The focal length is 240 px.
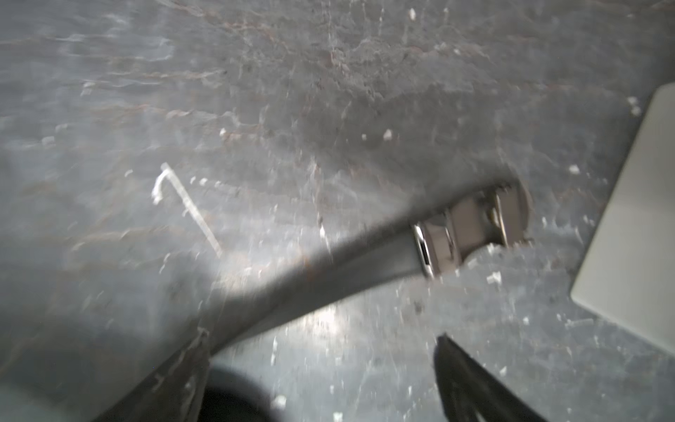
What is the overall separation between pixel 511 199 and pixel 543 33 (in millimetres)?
100

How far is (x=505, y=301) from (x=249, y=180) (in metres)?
0.213

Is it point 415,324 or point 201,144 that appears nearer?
point 201,144

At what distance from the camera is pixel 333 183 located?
0.543ft

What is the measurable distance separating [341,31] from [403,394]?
0.260 meters

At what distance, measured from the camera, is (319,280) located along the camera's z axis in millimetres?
178

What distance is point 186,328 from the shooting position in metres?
0.183

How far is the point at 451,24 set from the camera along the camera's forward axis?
15.0 cm

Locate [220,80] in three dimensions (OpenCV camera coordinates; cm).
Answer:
(-6.9, -7.9, 15.2)

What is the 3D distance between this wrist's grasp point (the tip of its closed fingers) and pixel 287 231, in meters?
0.089

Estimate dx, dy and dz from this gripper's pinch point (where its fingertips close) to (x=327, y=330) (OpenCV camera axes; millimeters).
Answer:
(-1, 36, 91)

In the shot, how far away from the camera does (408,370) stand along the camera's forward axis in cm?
19.5

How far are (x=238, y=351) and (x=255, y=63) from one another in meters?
0.196

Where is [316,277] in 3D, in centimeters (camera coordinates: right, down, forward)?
(-0.8, 4.6, 17.8)

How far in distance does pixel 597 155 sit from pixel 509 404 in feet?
0.646

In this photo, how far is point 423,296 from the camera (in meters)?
0.183

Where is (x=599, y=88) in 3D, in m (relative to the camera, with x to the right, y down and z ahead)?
(0.183, -0.077, 0.159)

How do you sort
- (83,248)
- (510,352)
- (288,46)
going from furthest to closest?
1. (510,352)
2. (83,248)
3. (288,46)

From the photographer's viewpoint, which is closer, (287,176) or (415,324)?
(287,176)

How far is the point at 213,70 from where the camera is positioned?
0.151 meters

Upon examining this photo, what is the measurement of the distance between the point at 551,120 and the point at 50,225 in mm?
355

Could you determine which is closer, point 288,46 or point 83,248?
point 288,46

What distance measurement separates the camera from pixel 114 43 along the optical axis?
14.6 centimetres

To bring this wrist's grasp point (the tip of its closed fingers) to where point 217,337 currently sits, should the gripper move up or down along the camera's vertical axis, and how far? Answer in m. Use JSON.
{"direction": "down", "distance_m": 0.040}

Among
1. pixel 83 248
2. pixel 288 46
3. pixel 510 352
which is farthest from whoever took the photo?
pixel 510 352

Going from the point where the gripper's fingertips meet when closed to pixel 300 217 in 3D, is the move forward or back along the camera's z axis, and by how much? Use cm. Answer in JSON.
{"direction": "forward", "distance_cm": 7.4}

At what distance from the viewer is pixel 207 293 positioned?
0.178 metres
